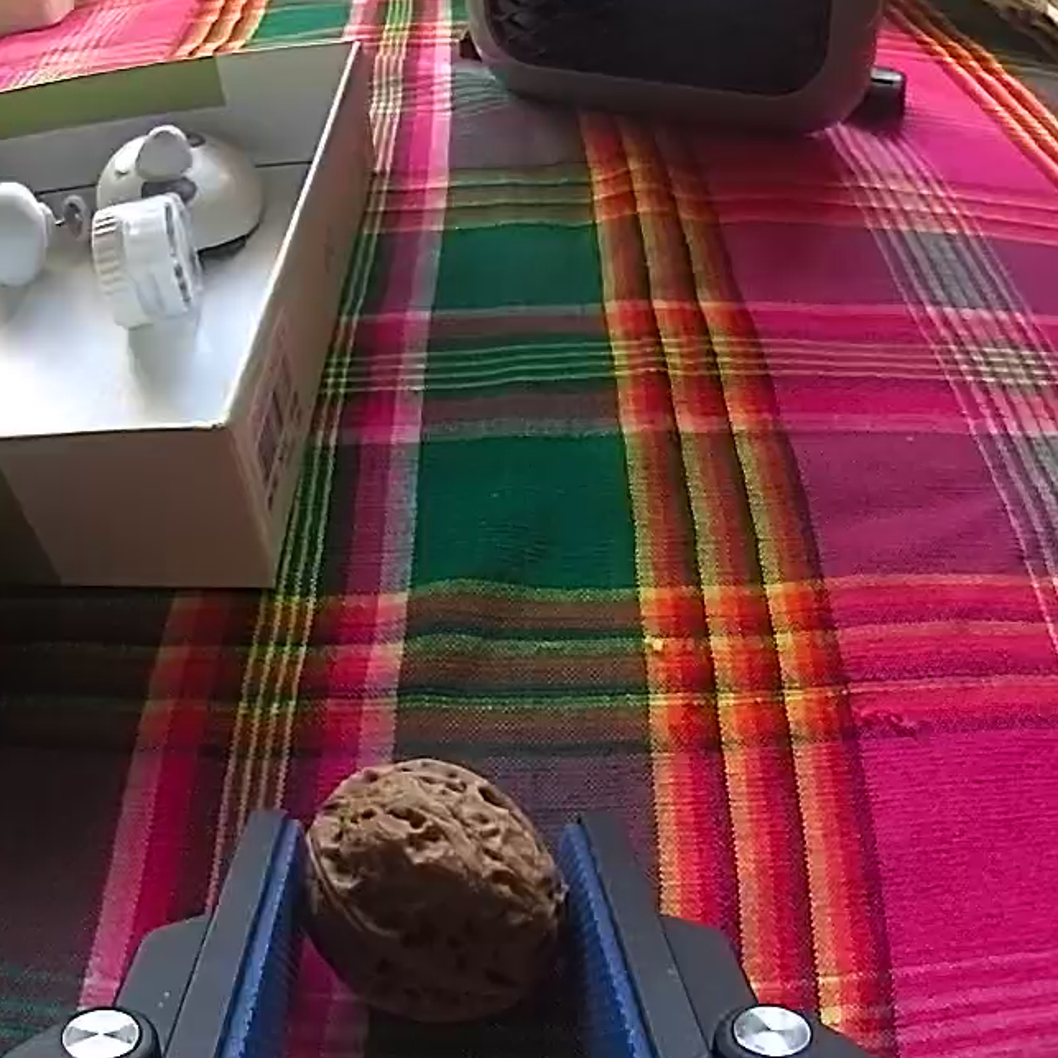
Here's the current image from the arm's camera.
Which thirds line could the plaid cloth seen at (x=1004, y=555) reach without crossing the centre of the frame: right or left? -> Right
In which direction, left or right, would the plaid cloth seen at (x=1004, y=555) travel across the frame if it were brought toward the middle? -> Left
